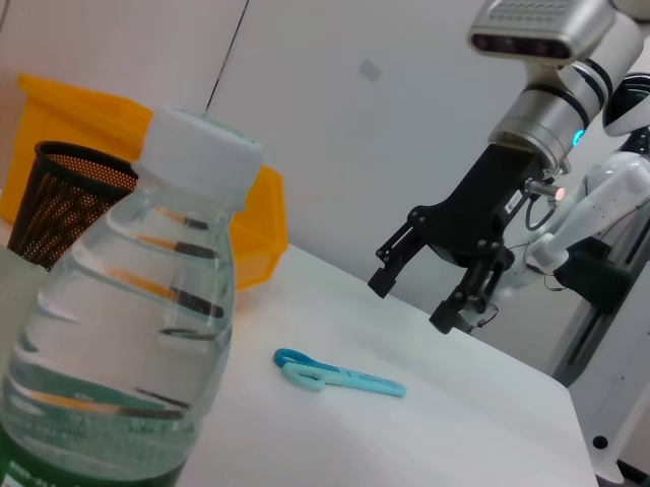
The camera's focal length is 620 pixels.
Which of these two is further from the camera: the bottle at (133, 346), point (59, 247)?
Point (59, 247), by depth.
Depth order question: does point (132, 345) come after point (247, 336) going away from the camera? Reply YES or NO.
NO
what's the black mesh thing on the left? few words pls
A black mesh cup
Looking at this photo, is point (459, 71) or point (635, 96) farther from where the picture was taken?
Point (635, 96), by depth.
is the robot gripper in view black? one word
Yes
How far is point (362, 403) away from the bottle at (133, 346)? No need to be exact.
About 340 millimetres apart.
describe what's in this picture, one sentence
A robot arm with a black gripper hangs over a white table holding blue scissors, with a clear bottle of liquid in the foreground and a black mesh cup and yellow-orange plastic bins behind it.
